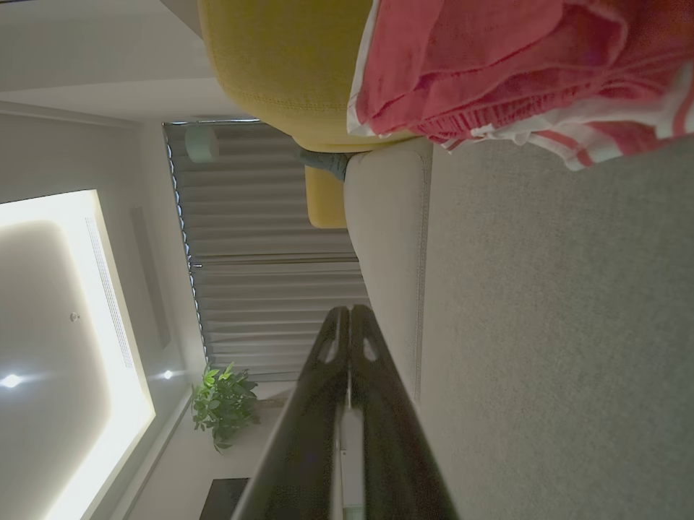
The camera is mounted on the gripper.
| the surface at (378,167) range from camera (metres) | 1.05 |
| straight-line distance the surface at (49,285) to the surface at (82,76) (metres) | 1.45 |
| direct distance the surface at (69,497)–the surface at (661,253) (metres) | 3.42 |
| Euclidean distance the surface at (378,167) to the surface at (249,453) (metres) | 3.27 |
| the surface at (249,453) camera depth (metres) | 3.29 |
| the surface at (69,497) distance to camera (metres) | 2.28 |
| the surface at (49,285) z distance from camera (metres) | 2.36 |
